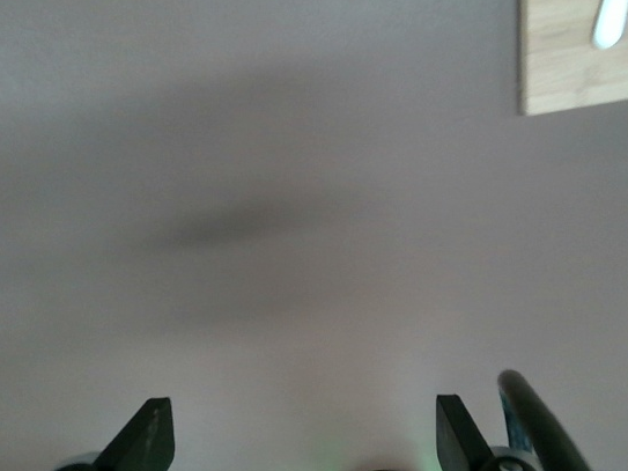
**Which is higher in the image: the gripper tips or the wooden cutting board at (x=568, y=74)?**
The wooden cutting board at (x=568, y=74) is higher in the image.

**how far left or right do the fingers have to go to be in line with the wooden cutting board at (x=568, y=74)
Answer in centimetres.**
Probably 22.4 cm right.

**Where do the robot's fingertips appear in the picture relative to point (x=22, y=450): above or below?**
In the picture, the robot's fingertips are above point (x=22, y=450).

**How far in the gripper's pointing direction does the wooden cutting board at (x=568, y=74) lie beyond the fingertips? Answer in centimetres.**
Roughly 25.5 cm ahead of the tips.

